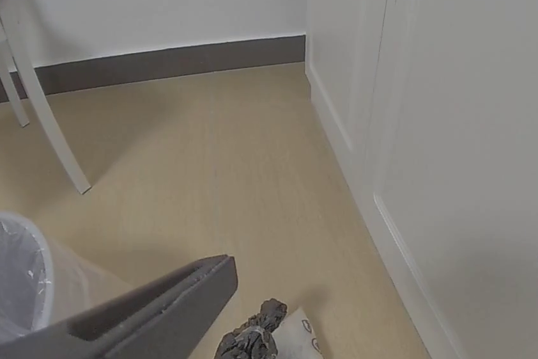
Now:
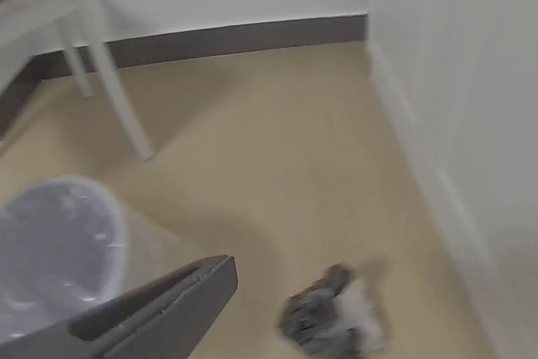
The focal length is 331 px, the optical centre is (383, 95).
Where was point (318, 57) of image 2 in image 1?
[257, 80]
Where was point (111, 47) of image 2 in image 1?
[43, 73]
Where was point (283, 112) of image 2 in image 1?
[220, 139]
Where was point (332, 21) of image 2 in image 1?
[272, 42]
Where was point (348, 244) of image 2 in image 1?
[287, 275]
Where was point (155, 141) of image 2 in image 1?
[91, 172]
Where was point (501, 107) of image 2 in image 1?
[424, 137]
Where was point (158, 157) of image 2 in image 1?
[95, 189]
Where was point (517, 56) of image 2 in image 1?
[436, 87]
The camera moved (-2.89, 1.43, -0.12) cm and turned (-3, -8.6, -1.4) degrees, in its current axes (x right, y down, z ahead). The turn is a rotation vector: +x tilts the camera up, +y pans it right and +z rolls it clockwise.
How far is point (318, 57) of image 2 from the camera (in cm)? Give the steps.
Same point in image 1: (257, 80)
Lens distortion: small
Corrected for the turn = (257, 80) rotated by (3, 8.6, 1.4) degrees = (311, 61)
Disparity in x = 311 − 318 = -7 px, too small to triangulate
Depth ≈ 97.3 cm
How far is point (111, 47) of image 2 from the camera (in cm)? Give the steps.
Same point in image 1: (43, 73)
Lens distortion: too large to triangulate
Depth ≈ 80.8 cm
